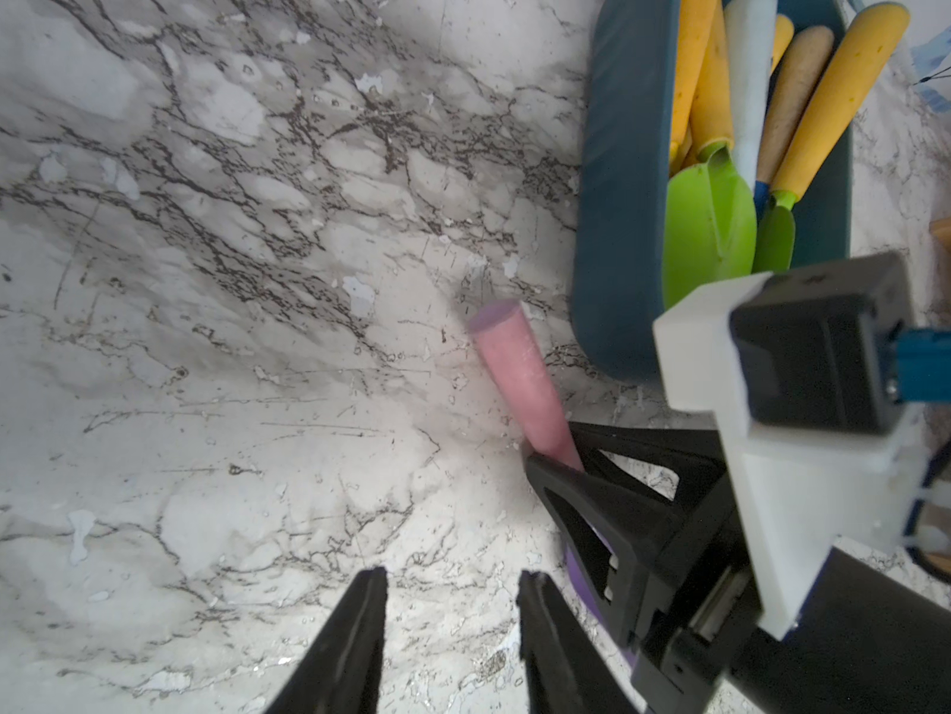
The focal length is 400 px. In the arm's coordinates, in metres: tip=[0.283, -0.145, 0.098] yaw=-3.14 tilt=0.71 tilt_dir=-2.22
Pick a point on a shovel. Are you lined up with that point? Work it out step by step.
Shovel: at (879, 25)
Going straight down, the gripper lands at: (357, 503)
Error right in the image ≈ 0.254 m
Error up in the image ≈ 0.231 m
Image right, in the arm's axes = (cos(yaw), sin(yaw)) = (cos(-3.14), sin(-3.14)) = (-1.000, -0.002)
Image up, in the arm's axes = (-sin(yaw), cos(yaw)) = (0.002, -1.000)
Move = error right · image right + error up · image up = 0.254 · (-1.000, -0.002) + 0.231 · (0.002, -1.000) = (-0.254, -0.232) m
Goal = tip + move = (0.283, -0.145) + (-0.254, -0.232) = (0.029, -0.377) m
Length of the move = √((-0.254)² + (-0.232)²) = 0.344 m
Lined up (within 0.02 m)? 0.344 ≥ 0.02, so no
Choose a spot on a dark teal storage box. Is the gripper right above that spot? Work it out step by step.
Dark teal storage box: at (614, 303)
Going straight down, the gripper lands at: (357, 503)
Error right in the image ≈ 0.105 m
Error up in the image ≈ 0.083 m
Image right, in the arm's axes = (cos(yaw), sin(yaw)) = (cos(-3.14), sin(-3.14)) = (-1.000, -0.002)
Image up, in the arm's axes = (-sin(yaw), cos(yaw)) = (0.002, -1.000)
Move = error right · image right + error up · image up = 0.105 · (-1.000, -0.002) + 0.083 · (0.002, -1.000) = (-0.105, -0.083) m
Goal = tip + move = (0.283, -0.145) + (-0.105, -0.083) = (0.178, -0.228) m
Length of the move = √((-0.105)² + (-0.083)²) = 0.134 m
Lined up (within 0.02 m)? 0.134 ≥ 0.02, so no
